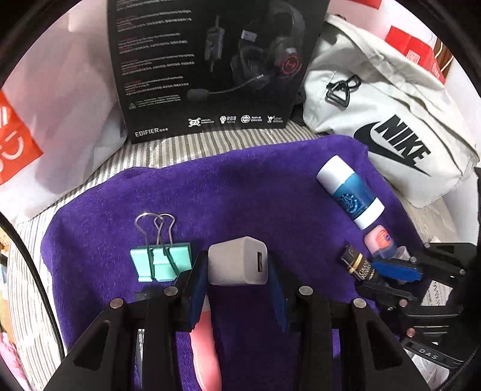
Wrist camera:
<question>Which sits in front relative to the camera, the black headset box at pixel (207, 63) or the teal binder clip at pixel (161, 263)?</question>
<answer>teal binder clip</answer>
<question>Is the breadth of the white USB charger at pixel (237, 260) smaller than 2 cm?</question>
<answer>no</answer>
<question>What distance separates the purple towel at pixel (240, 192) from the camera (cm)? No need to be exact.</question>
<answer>16</answer>
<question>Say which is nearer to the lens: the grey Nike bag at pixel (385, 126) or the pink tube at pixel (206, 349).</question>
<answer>pink tube</answer>
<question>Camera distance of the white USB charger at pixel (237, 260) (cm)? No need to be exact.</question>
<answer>10</answer>
